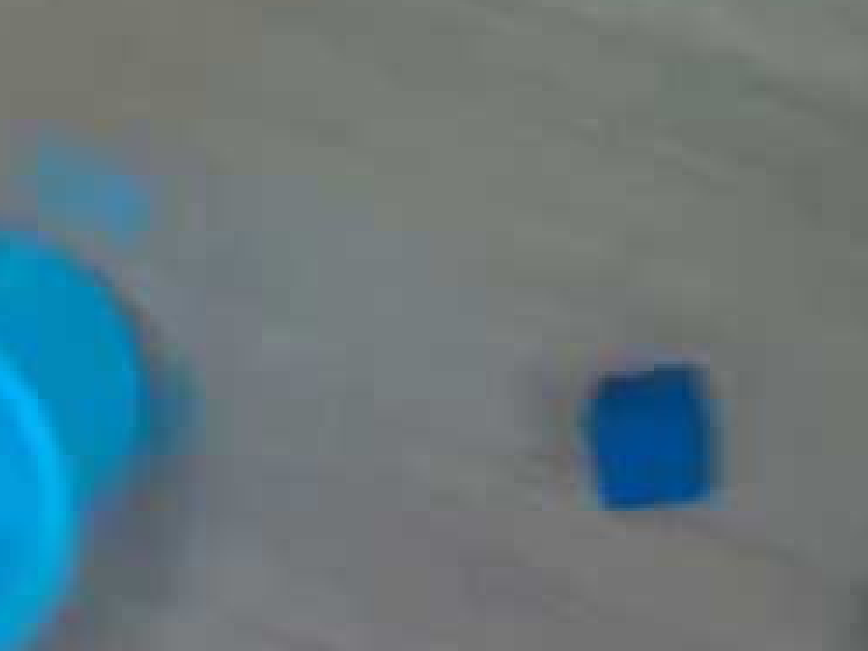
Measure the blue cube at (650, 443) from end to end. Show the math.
Real size ≈ 3.2 cm
Opposite edges: (641, 373), (659, 505)
Apparent size = √((659 − 641)² + (505 − 373)²) = 133 px
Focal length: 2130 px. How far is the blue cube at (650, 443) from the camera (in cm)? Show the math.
Distance = focal length × real size ÷ apparent size = 2130 × 3.2 ÷ 133 = 51.2 cm
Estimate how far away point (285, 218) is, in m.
0.527
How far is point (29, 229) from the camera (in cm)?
53.8
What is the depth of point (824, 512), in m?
0.525
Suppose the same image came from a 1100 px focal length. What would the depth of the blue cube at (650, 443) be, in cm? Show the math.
Distance = focal length × real size ÷ apparent size = 1100 × 3.2 ÷ 133 = 26.5 cm
